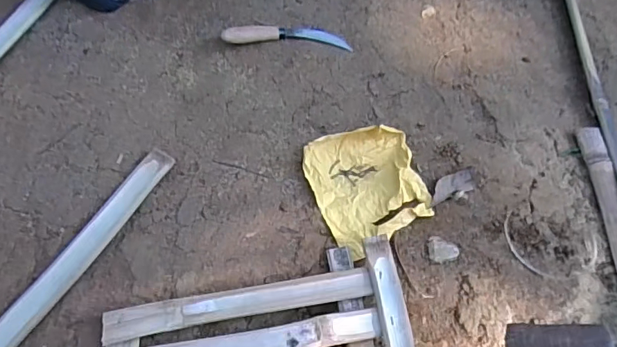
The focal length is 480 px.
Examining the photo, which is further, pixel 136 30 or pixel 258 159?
pixel 136 30

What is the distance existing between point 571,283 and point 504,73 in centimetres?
33.4

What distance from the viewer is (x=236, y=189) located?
0.656 metres

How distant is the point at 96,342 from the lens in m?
0.559

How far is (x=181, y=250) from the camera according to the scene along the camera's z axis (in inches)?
24.03

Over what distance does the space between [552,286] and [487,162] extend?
0.185 metres

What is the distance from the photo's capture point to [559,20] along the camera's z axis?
81.8 centimetres

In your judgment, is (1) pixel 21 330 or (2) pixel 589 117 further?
(2) pixel 589 117

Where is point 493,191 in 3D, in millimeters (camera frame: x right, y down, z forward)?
(258, 25, 669)

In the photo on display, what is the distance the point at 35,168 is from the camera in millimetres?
657

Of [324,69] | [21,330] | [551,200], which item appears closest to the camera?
[21,330]

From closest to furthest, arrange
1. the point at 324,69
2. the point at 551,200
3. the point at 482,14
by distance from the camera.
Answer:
the point at 551,200 → the point at 324,69 → the point at 482,14

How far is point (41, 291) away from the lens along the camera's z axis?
582mm

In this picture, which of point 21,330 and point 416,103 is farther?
point 416,103

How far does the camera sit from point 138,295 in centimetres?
58.7

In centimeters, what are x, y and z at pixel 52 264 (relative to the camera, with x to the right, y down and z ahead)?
(-31.8, 11.3, 59.7)

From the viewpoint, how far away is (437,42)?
78.9 cm

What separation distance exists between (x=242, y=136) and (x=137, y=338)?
301mm

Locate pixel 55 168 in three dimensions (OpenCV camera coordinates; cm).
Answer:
(-34.4, -0.6, 65.3)

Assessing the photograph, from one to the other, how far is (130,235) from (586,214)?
0.615m

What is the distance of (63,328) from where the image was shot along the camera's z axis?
1.868 feet

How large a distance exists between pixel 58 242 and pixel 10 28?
1.231ft

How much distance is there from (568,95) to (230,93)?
52.7 centimetres
